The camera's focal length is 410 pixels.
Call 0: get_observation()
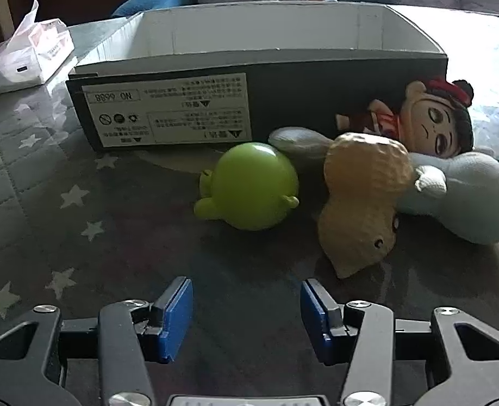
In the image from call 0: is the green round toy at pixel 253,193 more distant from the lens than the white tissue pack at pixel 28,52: nope
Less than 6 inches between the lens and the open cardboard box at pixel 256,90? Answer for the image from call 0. nope
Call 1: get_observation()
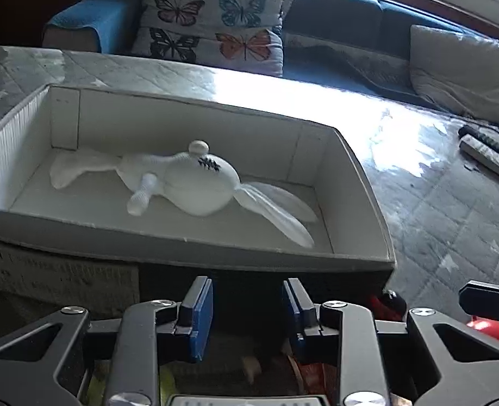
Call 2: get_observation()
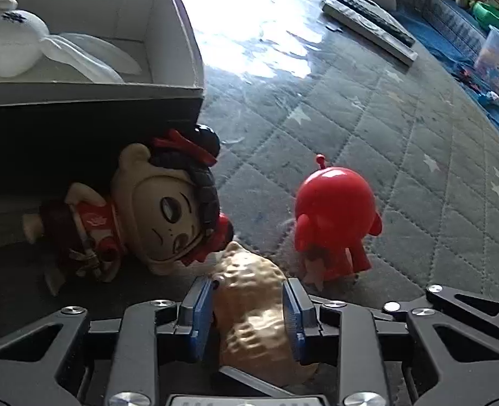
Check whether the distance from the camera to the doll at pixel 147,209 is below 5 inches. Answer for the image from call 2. nope
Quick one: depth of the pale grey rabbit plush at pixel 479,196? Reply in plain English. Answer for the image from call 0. From where the picture was taken, the pale grey rabbit plush at pixel 479,196 is about 7.3 inches away.
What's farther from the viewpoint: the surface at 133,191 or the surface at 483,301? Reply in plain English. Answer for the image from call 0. Looking at the surface at 133,191 and the surface at 483,301, the one further back is the surface at 133,191.
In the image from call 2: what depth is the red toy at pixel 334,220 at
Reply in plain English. The image puts the red toy at pixel 334,220 at a depth of 8.7 inches.
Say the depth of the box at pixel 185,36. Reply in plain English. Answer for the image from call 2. Seen from the camera, the box at pixel 185,36 lies at a depth of 8.9 inches.
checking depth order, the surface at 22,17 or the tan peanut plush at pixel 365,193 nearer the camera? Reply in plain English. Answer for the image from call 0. For the surface at 22,17 versus the tan peanut plush at pixel 365,193, closer to the camera is the tan peanut plush at pixel 365,193.
